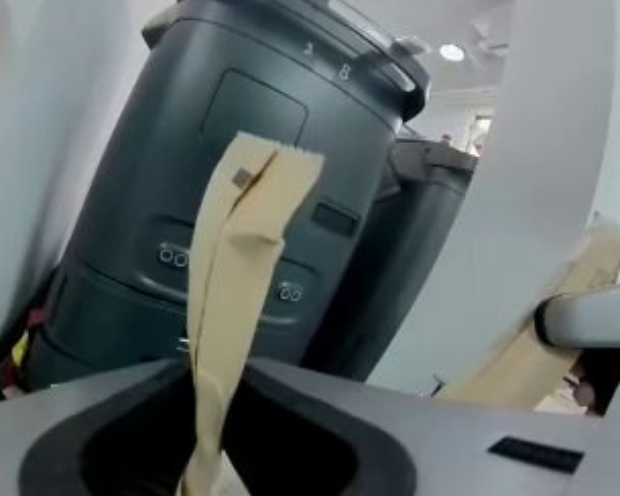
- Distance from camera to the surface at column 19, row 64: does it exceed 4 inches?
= Yes
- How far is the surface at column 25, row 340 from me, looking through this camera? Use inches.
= 16.7
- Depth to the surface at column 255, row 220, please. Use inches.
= 3.6
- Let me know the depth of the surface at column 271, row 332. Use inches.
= 23.6
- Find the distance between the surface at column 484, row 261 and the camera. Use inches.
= 22.0
